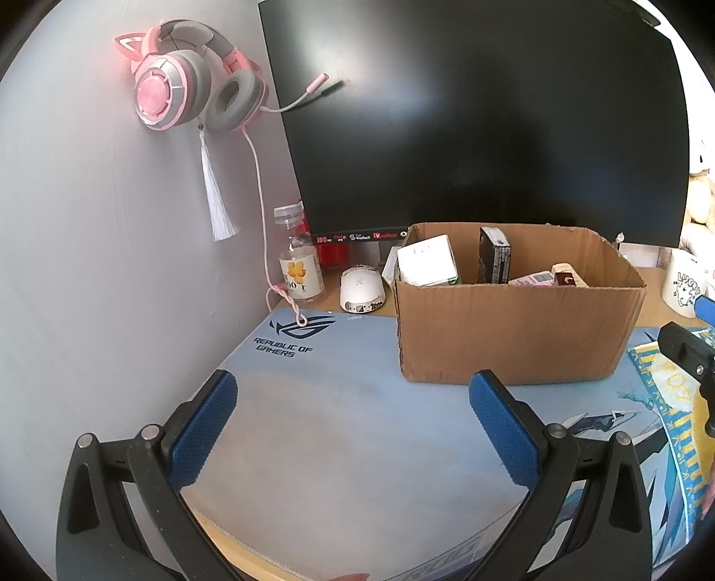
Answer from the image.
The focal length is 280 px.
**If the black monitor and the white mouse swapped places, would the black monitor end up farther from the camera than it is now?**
yes

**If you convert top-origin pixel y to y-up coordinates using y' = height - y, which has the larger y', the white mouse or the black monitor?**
the black monitor

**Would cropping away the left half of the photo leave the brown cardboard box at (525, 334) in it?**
yes

